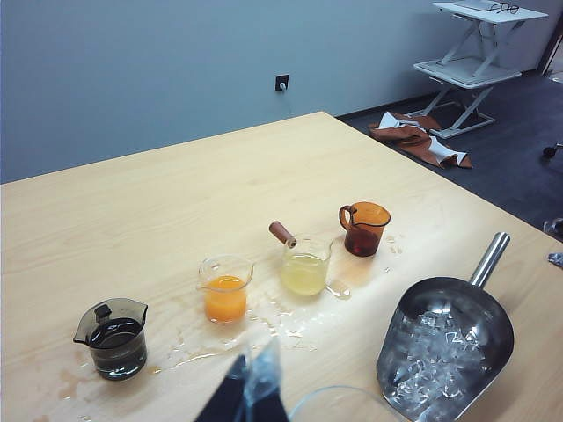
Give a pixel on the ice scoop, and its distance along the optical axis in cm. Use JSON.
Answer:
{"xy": [449, 344], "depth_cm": 44.0}

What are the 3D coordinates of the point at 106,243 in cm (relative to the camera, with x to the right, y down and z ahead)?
(-25.2, 4.4, 55.4)

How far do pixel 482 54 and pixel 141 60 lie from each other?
2611mm

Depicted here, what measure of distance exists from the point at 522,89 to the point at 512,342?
437.5 centimetres

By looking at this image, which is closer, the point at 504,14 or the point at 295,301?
the point at 295,301

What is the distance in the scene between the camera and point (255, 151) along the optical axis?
0.814m

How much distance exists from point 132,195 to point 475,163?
2454 mm

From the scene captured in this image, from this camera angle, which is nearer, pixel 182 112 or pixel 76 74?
pixel 76 74

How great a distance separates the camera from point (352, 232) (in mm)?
568

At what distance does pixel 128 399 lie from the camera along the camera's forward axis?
15.17 inches

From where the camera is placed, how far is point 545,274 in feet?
1.956

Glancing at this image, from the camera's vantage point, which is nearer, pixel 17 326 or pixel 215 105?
pixel 17 326

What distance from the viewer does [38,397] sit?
1.235 ft

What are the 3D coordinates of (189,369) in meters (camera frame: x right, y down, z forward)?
(-0.103, 0.164, 0.417)

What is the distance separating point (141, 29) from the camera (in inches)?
67.12

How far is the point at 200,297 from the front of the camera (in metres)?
0.494

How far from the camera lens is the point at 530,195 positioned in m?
2.328

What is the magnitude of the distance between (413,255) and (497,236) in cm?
11.8
